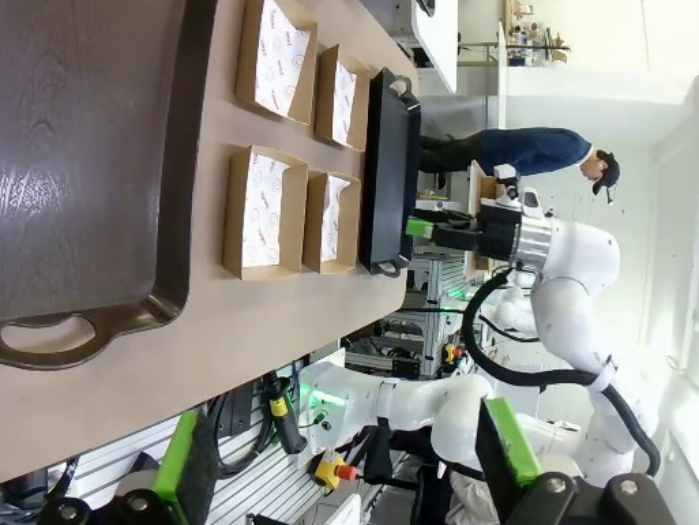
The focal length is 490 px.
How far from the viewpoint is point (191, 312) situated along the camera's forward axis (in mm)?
480

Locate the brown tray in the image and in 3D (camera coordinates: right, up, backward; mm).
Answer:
(68, 120), at (-208, 103, -314)

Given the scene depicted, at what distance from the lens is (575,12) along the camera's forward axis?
3973 mm

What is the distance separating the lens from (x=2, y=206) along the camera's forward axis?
27.1 cm

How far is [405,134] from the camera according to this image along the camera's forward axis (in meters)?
1.052

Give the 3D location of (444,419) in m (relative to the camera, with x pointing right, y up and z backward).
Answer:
(0.192, -0.318, -0.956)

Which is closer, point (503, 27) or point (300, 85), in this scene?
point (300, 85)

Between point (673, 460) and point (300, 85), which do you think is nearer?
point (300, 85)

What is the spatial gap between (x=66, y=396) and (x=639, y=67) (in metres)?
4.804

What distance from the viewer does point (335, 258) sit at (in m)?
0.824

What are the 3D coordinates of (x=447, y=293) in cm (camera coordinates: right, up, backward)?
(55.6, -17.9, -276.1)

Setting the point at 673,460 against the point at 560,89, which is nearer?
the point at 673,460

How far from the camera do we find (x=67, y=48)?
300 mm

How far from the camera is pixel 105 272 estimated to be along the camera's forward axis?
1.207ft

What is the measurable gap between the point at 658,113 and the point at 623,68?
53.3 centimetres

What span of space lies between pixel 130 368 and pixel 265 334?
23.8cm

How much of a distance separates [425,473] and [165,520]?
3100mm

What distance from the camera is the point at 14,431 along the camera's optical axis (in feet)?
0.932
